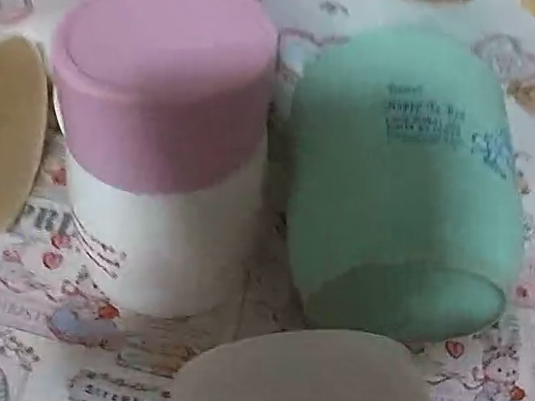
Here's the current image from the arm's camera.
Sweeping the gripper from the image's right edge toward its left edge, which object does it meet first, the pink-topped white cup or the mint mug?
the mint mug
Looking at a transparency of this image from the side where it reads correctly, is the mint mug to the right or left?
right
If one sentence says the pink-topped white cup is not left of centre and another says the pink-topped white cup is not right of centre, which sentence is correct, the first or the second?
the second
